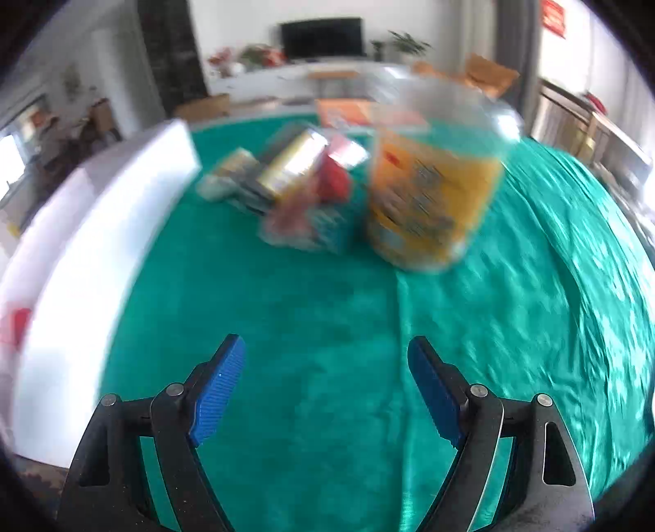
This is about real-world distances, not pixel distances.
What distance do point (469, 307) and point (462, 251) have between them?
65 millimetres

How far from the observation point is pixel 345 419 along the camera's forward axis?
0.506 ft

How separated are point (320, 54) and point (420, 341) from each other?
3.057 meters

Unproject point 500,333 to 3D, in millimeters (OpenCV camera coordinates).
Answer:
(153, 54, 175)

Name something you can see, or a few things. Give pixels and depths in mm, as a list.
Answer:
- green-clothed tabletop [328, 311]: 206 mm

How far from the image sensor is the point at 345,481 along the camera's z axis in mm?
126

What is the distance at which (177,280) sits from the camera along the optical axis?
0.240 m

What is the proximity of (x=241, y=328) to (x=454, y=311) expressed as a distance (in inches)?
7.16

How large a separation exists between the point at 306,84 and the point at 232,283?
9.185ft

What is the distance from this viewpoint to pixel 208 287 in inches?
9.12

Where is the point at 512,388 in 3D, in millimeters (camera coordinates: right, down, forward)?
(153, 95, 145)

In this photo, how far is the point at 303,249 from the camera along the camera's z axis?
0.227m

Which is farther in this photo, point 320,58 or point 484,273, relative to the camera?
point 320,58

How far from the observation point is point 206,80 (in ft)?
6.990

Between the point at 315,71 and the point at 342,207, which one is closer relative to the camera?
the point at 342,207

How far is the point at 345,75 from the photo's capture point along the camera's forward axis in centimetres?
202.0

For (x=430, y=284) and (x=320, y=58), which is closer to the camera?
(x=430, y=284)

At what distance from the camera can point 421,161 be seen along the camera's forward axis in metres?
0.139
